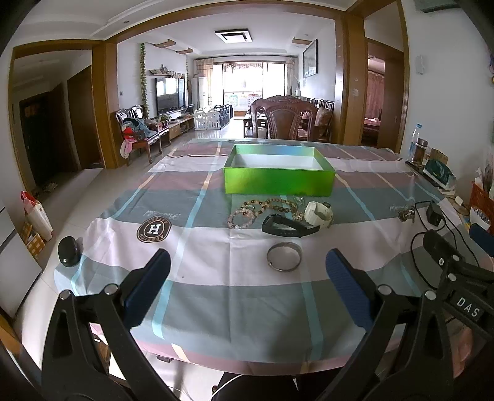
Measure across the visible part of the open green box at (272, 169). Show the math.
Physical size ≈ 27.2 cm
Endpoints: (223, 168), (335, 171)
Size in the image = √((335 - 223)² + (171 - 168)²) = 112 px
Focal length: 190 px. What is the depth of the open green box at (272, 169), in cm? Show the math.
Distance from the camera = focal length × physical size / size in the image = 190 × 27.2 / 112 = 46.1 cm
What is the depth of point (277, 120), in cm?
119.4
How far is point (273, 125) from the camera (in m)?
1.21
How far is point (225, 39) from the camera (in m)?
3.39
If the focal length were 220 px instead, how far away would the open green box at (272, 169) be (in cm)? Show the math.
Distance from the camera = focal length × physical size / size in the image = 220 × 27.2 / 112 = 53.4 cm
